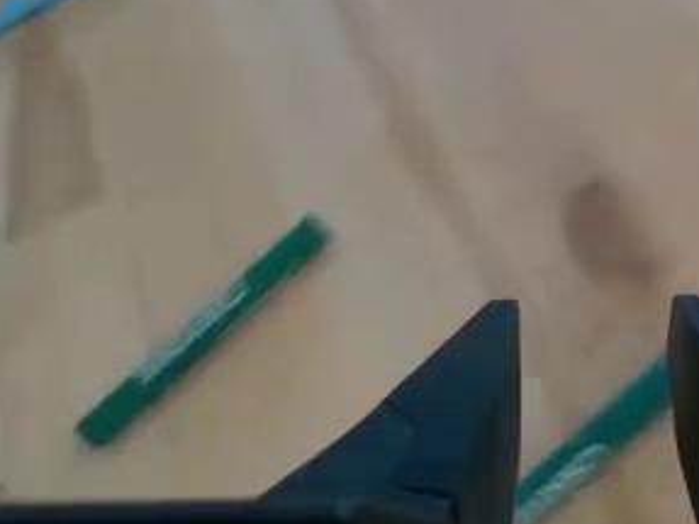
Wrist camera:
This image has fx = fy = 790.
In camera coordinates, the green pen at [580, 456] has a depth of 0.158 metres.
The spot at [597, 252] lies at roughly 0.177 metres from the camera.
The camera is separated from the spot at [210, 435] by 0.197 metres.
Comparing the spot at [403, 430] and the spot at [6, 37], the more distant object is the spot at [6, 37].
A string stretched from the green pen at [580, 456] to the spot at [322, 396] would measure 0.061 metres.
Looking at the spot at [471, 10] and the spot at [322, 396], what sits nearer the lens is the spot at [322, 396].
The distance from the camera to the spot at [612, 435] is 0.158 metres.
